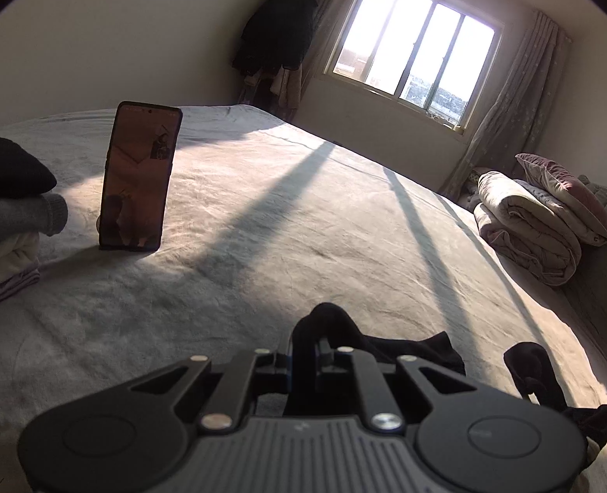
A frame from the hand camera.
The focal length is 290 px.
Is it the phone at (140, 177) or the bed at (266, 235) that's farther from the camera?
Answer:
bed
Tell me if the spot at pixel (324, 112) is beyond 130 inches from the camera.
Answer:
no
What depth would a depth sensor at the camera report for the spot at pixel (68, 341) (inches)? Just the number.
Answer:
6.5
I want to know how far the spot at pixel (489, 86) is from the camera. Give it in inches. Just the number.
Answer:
75.4
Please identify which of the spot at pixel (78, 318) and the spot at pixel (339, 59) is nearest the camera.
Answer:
spot at pixel (78, 318)
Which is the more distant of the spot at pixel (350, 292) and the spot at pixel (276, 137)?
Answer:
spot at pixel (276, 137)
